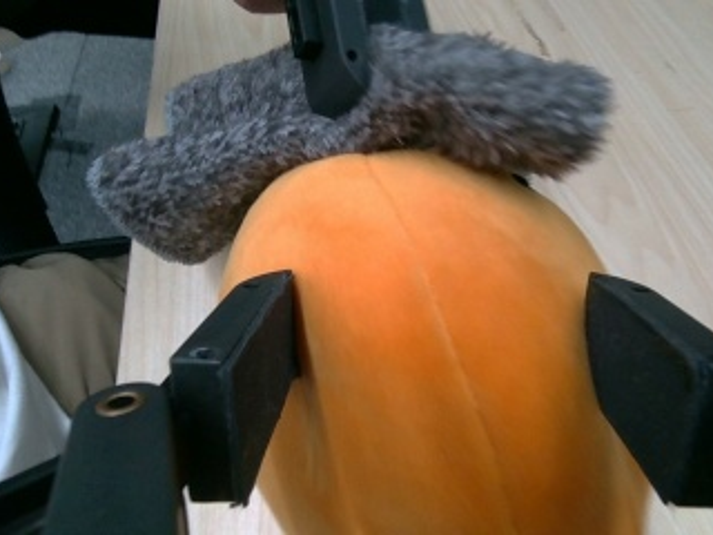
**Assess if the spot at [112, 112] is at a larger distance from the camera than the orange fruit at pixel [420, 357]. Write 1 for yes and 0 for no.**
1

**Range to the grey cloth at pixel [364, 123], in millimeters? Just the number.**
119

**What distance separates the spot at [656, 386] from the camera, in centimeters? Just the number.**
7.0

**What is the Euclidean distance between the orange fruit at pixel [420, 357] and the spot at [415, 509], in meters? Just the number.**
0.025

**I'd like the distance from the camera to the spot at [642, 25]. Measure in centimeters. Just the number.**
34.6

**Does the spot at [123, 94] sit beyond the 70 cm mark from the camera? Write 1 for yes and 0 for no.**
1

